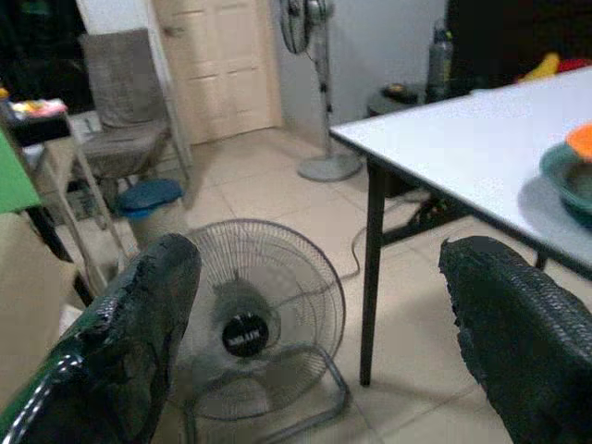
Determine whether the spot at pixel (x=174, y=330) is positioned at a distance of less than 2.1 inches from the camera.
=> no
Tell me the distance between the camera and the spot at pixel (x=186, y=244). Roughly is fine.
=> From where the picture was taken, the spot at pixel (x=186, y=244) is about 4 inches away.
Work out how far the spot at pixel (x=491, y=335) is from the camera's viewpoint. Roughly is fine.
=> Judging by eye, the spot at pixel (x=491, y=335) is 3 inches from the camera.
